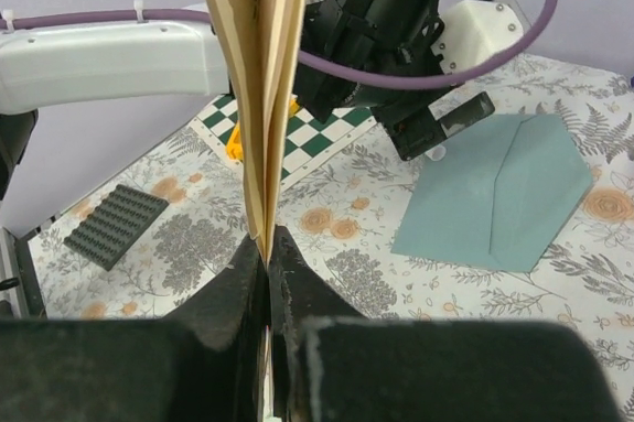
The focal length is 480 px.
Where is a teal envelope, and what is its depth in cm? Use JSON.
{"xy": [498, 194], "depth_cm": 48.7}
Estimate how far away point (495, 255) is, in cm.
44.1
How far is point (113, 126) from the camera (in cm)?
87.8
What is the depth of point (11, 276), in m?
0.72
